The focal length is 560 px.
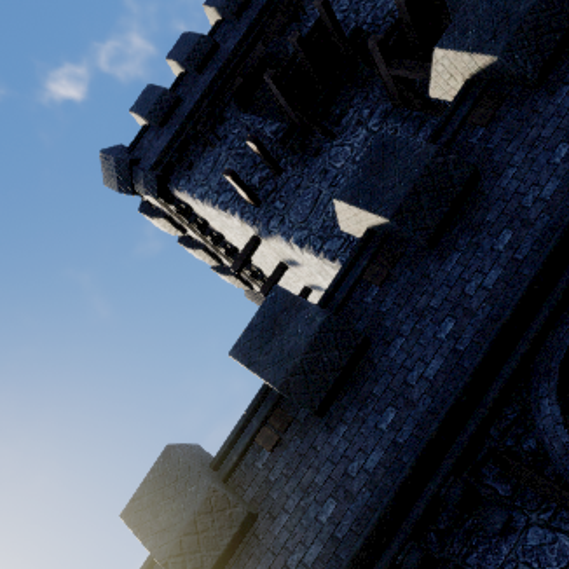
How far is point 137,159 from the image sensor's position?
71.6 ft

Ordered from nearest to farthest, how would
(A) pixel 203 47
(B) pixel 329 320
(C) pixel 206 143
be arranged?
(B) pixel 329 320 → (C) pixel 206 143 → (A) pixel 203 47

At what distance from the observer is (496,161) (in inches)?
336

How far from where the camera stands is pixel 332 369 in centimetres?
790

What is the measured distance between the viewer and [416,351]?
7729 millimetres

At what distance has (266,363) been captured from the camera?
8289 millimetres

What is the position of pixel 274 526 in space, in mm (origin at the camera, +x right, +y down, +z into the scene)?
(-126, 3446, 7555)

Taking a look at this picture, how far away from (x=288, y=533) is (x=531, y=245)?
5.20 meters

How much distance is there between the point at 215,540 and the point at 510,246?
5839 mm

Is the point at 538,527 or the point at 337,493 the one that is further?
the point at 337,493

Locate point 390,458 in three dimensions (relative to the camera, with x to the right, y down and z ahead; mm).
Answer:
(1430, 2351, 7192)

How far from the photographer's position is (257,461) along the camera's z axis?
8186 mm

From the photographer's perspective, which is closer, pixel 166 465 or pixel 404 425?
pixel 404 425

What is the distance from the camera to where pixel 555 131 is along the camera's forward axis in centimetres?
825

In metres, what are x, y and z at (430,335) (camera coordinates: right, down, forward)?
(2.07, 0.76, 7.74)

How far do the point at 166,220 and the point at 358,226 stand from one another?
15.4 m

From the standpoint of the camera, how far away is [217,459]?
858cm

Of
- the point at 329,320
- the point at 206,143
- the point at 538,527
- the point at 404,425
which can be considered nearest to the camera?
the point at 538,527

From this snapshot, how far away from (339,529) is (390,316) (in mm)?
3115

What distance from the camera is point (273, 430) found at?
8.30 m

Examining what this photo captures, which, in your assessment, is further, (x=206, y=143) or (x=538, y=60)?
(x=206, y=143)

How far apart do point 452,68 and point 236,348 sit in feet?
19.2

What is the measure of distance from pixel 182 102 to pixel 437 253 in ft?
53.9
